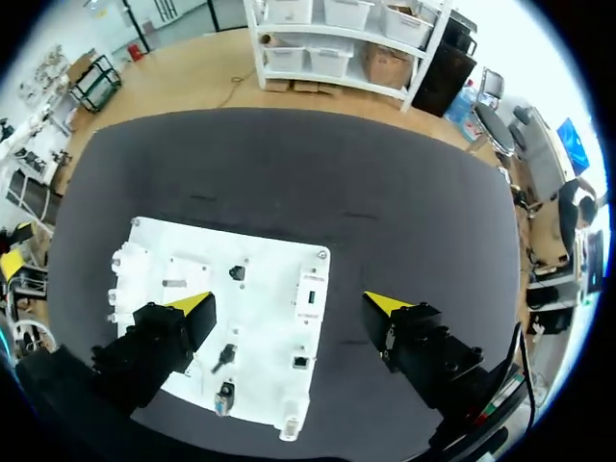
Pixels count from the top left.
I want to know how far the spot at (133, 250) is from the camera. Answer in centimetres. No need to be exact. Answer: 22 cm
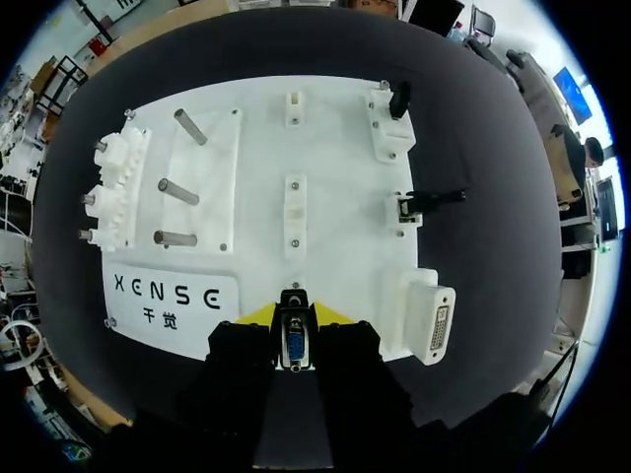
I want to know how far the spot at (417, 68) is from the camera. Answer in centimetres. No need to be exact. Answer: 17 cm
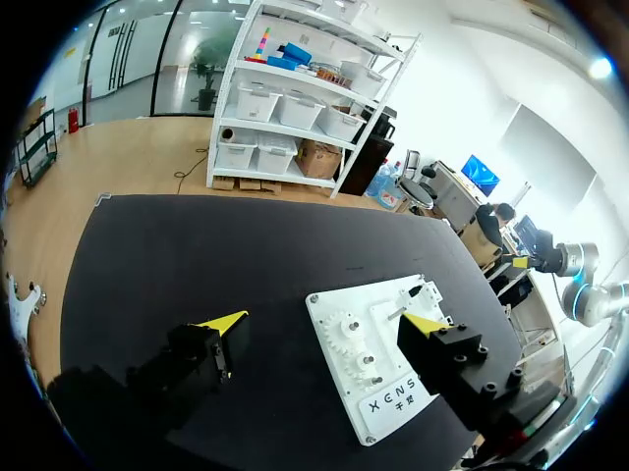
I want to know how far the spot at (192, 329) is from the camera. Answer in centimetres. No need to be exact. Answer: 7 cm
